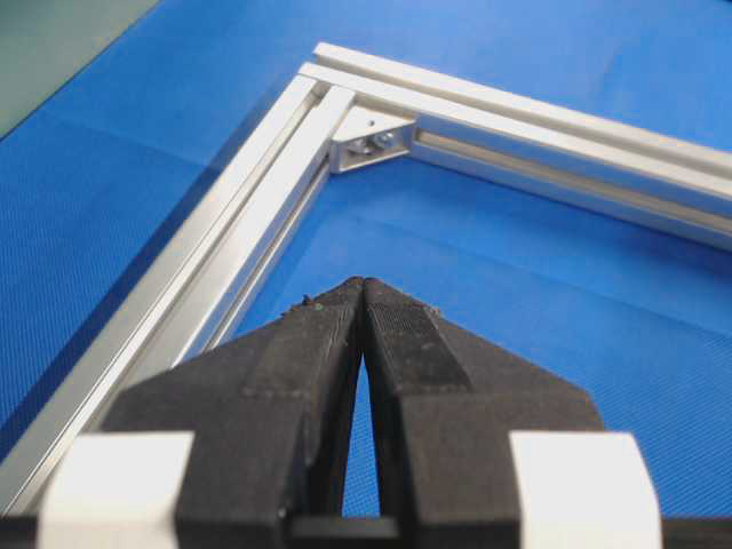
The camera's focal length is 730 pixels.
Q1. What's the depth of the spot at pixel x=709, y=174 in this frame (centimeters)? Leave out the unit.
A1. 30.9

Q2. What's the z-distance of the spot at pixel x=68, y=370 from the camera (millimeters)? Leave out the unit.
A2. 253

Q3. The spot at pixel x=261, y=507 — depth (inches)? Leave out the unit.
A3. 2.5

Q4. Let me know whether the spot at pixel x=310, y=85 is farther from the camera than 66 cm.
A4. Nope

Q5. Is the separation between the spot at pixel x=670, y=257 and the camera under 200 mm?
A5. Nope

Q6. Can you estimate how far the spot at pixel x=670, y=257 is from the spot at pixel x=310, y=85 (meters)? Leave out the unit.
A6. 0.172

